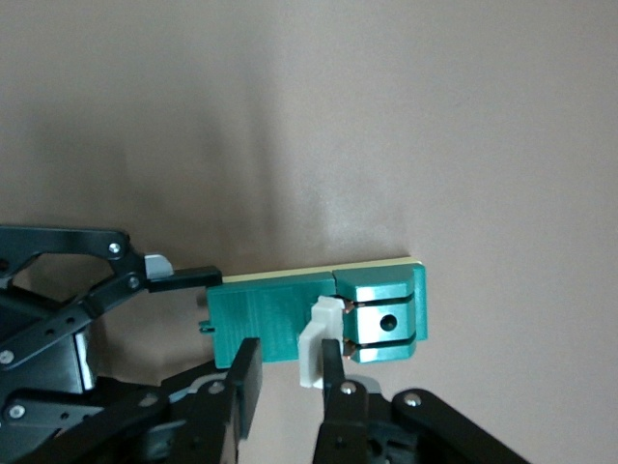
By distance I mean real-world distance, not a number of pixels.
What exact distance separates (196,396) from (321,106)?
168 millimetres

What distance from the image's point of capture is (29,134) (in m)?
0.206

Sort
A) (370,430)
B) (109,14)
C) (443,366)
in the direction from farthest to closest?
(443,366) → (109,14) → (370,430)

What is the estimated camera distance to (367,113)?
0.222 metres

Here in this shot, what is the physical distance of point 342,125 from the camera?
22.1cm

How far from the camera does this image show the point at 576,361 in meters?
0.253

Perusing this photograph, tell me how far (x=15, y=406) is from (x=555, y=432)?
32.1cm

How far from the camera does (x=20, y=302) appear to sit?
17.0 cm

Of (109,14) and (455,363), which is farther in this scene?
(455,363)

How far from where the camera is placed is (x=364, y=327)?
0.187m

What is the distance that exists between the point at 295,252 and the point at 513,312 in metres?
0.149

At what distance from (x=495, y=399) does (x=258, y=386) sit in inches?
6.99

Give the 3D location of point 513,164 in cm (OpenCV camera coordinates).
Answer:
(12.7, -4.3, 23.4)

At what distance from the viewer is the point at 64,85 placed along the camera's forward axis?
8.07 inches

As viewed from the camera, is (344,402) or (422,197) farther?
(422,197)

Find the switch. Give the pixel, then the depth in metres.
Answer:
[266,314], 0.198 metres

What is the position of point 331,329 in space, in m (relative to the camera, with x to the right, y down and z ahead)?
(0.009, 0.044, 0.174)

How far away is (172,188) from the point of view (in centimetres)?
21.6
